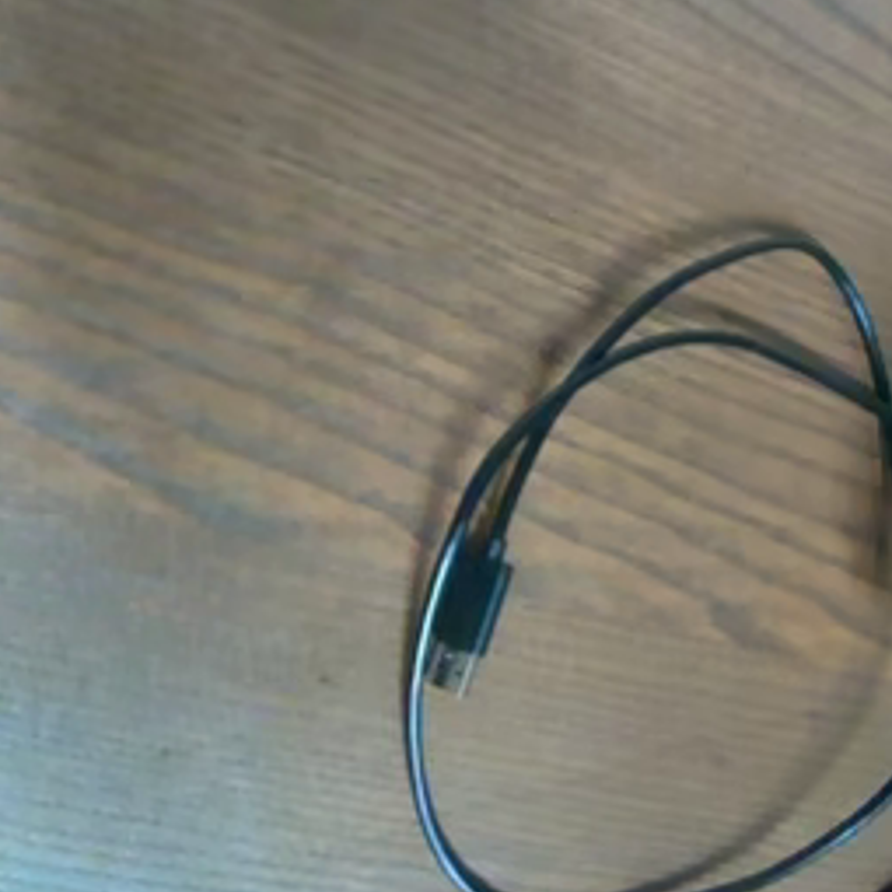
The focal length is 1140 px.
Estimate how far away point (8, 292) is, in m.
0.291
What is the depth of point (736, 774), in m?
0.362
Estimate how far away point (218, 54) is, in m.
0.316
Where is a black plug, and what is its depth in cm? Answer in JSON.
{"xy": [477, 585], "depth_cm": 33.1}
